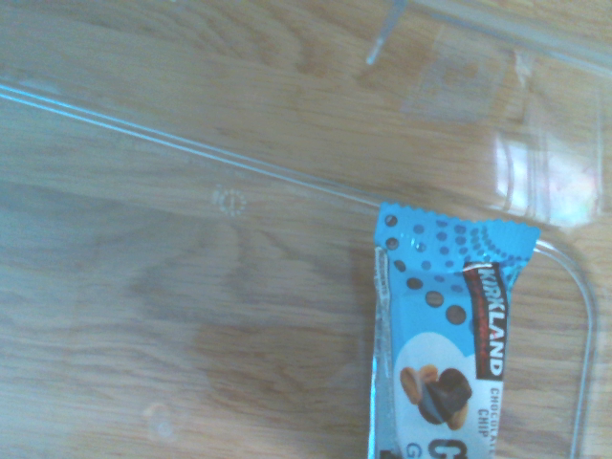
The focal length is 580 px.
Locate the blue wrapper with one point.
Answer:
[449, 334]

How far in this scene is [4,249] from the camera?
152mm
